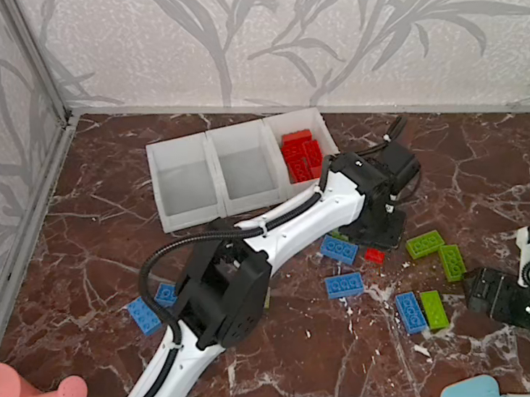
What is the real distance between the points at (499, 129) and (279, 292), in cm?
63.1
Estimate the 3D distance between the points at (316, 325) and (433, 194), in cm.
36.9
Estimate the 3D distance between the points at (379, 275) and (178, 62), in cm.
62.2
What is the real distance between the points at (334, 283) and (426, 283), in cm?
16.9
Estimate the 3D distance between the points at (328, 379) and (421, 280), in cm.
24.5
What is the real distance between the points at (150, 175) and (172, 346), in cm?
46.2
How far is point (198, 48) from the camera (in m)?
1.145
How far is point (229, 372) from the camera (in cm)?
85.9
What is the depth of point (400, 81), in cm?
122.0
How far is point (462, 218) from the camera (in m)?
1.051
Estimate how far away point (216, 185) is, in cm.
101.0
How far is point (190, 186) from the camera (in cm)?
110.2
